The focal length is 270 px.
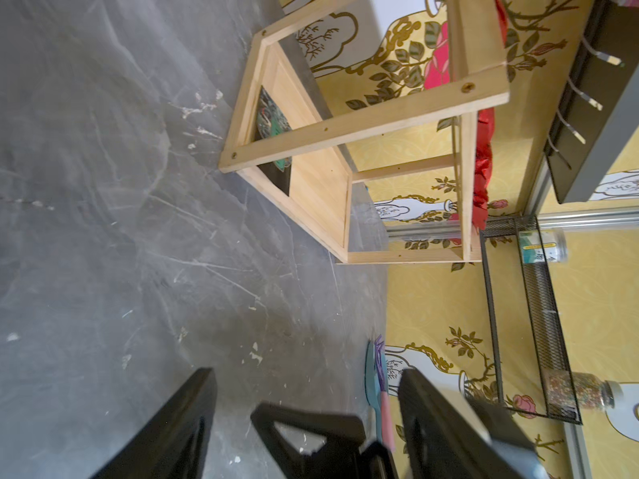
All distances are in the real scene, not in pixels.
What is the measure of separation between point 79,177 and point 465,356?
89.8 centimetres

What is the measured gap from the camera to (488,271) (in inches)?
30.32

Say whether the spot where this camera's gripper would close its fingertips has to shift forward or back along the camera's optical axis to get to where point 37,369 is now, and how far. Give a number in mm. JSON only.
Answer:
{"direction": "forward", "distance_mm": 38}

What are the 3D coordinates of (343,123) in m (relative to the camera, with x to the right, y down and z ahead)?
(0.017, -0.082, 0.199)

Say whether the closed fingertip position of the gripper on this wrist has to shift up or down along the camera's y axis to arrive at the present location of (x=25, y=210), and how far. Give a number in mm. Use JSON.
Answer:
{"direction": "up", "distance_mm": 62}

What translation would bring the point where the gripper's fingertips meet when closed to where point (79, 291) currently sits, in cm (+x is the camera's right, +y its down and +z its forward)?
(-13.8, -1.9, 5.5)

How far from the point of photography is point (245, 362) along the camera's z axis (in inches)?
10.84

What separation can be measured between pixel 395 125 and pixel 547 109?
1.755ft

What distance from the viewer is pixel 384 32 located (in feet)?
1.412

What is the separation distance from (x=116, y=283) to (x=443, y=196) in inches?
31.87

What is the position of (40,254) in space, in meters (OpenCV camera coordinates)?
(-0.152, 0.008, 0.136)

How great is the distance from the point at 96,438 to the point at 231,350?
113 millimetres

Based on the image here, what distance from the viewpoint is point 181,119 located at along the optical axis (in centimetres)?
21.9

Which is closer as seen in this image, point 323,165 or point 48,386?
point 48,386

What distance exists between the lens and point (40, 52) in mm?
138

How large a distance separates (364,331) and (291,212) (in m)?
0.414

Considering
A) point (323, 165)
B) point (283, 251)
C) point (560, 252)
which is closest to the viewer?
point (283, 251)

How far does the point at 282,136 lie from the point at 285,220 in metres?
0.147

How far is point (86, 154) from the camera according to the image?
156 millimetres

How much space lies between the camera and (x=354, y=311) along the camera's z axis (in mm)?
579

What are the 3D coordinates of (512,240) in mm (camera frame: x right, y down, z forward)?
(573, 0, 839)

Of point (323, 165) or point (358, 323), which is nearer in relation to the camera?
point (323, 165)

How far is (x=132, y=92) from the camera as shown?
18.3 cm

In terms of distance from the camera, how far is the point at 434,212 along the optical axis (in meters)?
0.874

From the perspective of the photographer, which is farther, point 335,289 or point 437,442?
point 335,289

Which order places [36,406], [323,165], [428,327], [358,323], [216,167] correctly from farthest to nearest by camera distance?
[428,327], [358,323], [323,165], [216,167], [36,406]

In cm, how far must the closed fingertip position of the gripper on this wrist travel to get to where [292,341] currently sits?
27.4
